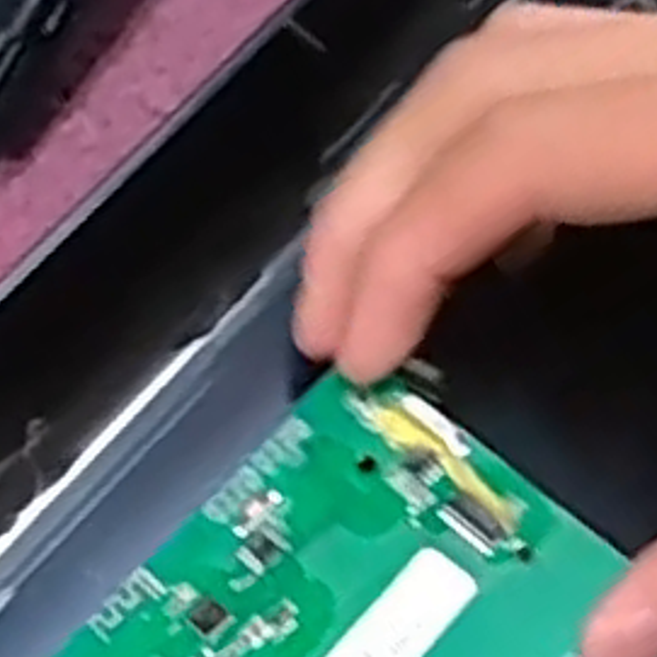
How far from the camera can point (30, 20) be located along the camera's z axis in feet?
0.876

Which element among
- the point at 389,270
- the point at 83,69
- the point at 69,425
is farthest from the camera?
the point at 83,69

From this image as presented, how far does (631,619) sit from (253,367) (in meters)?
0.084

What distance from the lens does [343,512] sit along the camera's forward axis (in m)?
0.235

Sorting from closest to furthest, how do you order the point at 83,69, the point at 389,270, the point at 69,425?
the point at 389,270 < the point at 69,425 < the point at 83,69

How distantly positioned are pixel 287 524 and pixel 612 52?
87 mm

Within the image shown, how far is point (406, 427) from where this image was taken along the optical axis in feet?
0.783

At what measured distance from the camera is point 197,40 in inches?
11.69

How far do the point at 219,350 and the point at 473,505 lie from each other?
0.058 m

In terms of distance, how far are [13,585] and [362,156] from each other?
0.092 m

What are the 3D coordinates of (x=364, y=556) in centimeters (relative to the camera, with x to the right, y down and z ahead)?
(0.6, 3.6, 23.1)

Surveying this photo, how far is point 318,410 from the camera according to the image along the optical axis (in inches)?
9.55

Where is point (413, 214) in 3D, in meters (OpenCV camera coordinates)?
(0.012, -0.017, 0.224)

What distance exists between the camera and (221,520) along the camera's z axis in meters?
0.235

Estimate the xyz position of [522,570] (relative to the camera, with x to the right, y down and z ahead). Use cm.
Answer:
(3.0, 3.7, 22.7)

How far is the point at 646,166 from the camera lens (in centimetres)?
21.1

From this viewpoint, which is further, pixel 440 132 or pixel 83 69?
pixel 83 69

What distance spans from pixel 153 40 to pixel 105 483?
0.092m

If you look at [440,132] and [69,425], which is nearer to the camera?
[440,132]

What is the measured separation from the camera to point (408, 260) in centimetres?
22.6

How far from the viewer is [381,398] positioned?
9.50 inches

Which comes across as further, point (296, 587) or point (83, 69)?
point (83, 69)

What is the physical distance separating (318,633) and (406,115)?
0.082 meters
